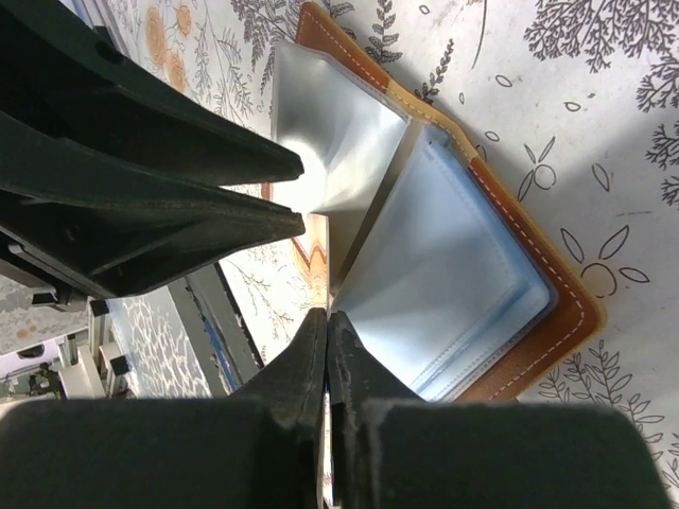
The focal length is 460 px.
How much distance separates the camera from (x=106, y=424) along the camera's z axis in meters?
0.03

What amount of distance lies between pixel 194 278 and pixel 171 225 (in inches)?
8.58

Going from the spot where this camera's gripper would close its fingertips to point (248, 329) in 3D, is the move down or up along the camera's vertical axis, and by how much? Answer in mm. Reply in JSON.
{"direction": "down", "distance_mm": 32}

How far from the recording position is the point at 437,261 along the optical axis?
5.75 inches

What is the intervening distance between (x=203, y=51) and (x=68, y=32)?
141mm

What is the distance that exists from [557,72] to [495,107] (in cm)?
1.9

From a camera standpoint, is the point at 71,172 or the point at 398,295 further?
the point at 398,295

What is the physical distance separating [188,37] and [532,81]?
0.758 ft

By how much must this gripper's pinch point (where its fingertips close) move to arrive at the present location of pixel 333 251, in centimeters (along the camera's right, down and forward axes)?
(0.1, -2.1, 5.5)

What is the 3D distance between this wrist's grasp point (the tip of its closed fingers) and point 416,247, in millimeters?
37

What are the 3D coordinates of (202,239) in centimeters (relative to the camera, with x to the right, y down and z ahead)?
(-5.3, -0.6, 17.6)

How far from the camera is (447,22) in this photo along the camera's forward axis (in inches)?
5.51

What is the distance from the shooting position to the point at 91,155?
134mm

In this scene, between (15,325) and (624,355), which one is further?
(15,325)

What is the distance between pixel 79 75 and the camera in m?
0.14

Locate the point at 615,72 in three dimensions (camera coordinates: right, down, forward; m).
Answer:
(0.065, -0.043, 0.108)

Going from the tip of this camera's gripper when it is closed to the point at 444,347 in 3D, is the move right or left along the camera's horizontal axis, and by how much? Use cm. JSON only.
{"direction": "right", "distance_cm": 3.7}

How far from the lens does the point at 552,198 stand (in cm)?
12.8

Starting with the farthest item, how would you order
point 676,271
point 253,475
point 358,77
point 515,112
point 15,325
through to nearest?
point 15,325 → point 358,77 → point 515,112 → point 676,271 → point 253,475

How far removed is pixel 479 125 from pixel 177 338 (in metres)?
0.40

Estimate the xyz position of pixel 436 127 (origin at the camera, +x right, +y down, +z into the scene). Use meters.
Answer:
(0.031, -0.040, 0.147)

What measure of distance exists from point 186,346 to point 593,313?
392mm

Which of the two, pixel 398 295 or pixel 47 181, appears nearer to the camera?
pixel 47 181

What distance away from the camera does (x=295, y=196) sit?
21.6 cm

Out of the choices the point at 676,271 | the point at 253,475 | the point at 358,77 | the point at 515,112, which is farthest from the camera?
the point at 358,77

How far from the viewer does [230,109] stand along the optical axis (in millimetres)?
262

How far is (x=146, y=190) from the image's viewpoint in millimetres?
142
